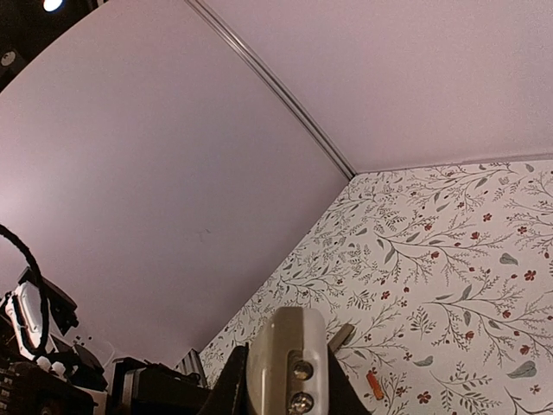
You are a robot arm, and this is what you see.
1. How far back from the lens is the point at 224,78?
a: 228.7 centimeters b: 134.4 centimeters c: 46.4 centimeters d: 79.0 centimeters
d
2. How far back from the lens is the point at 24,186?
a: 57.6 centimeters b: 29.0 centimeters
a
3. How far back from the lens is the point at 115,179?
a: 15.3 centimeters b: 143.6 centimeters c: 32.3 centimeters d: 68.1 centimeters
d
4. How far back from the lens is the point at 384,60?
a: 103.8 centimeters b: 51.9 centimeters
b
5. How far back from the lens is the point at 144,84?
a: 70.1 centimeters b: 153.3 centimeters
a
